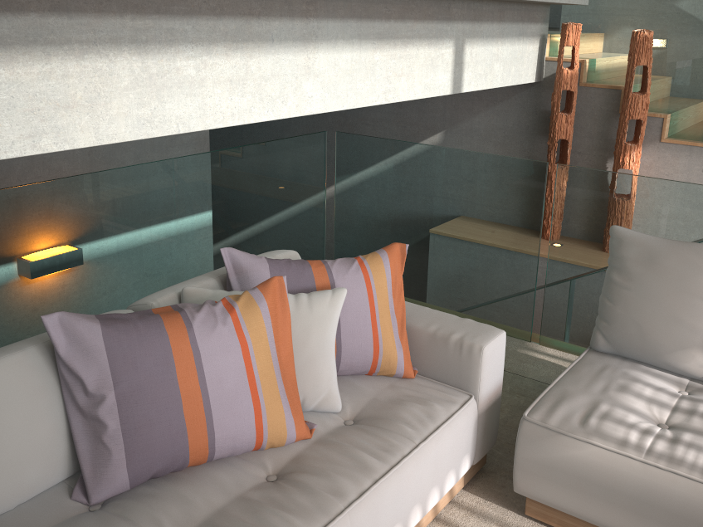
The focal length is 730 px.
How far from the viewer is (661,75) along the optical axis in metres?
5.13

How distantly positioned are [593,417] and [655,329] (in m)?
0.53

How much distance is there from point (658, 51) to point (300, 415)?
417 cm

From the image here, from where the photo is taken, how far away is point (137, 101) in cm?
261

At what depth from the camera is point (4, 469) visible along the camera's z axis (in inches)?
77.0

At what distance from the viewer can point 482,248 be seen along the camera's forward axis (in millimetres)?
3948

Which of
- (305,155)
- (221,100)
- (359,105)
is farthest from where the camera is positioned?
(305,155)

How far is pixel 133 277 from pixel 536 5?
3.51 meters

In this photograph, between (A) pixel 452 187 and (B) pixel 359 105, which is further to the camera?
(A) pixel 452 187

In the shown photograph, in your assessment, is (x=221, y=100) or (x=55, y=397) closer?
(x=55, y=397)

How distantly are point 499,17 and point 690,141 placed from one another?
1650mm

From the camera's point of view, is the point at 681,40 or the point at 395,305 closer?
the point at 395,305

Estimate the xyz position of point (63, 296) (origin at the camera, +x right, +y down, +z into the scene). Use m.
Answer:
(-1.21, 0.14, 3.15)

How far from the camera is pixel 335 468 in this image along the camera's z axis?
2.15 m

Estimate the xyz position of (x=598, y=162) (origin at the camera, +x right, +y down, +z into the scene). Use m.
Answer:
(1.88, -0.77, 5.48)

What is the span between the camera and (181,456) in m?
2.06

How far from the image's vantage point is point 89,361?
6.58ft

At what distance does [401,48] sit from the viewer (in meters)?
3.88

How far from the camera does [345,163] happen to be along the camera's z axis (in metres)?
4.35

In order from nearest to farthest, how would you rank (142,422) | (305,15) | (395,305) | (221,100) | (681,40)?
(142,422) < (395,305) < (221,100) < (305,15) < (681,40)

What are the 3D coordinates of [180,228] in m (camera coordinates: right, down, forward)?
(-0.83, -0.17, 3.59)

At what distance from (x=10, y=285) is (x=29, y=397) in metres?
1.07

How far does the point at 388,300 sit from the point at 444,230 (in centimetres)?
152
